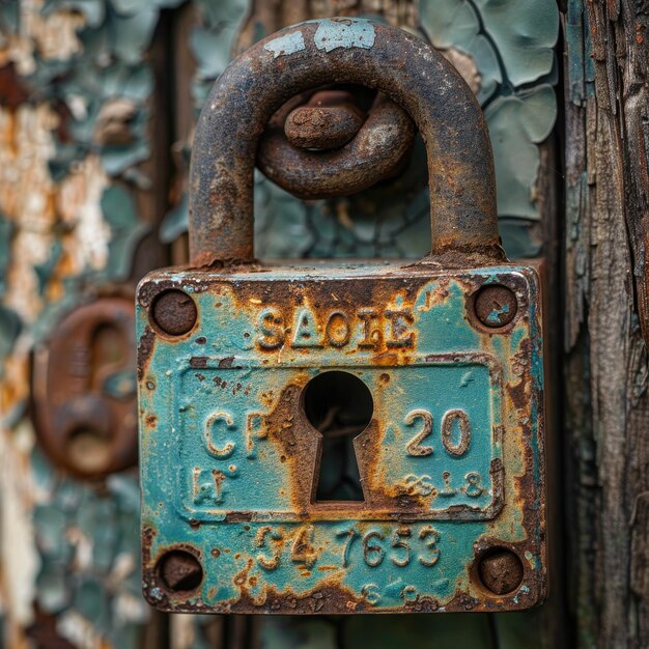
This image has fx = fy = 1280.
Prompt: For a two-finger grasp, how wide is the padlock shackle?
Response: 5.0 cm

Prompt: Length of the keyhole?
Response: 2.5 cm

Prompt: Checking: how far is the keyhole from my camera right now?
Response: 24.5 cm

